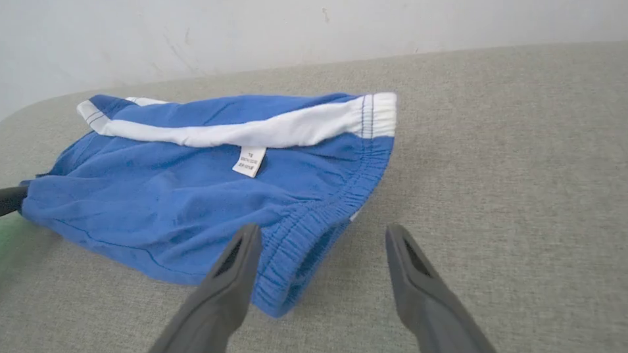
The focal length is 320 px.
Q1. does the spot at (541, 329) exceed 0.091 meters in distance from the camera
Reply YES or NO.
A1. YES

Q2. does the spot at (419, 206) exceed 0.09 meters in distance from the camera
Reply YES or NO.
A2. YES

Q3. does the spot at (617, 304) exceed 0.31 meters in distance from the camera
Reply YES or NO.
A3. NO

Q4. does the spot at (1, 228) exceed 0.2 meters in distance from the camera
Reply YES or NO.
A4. YES

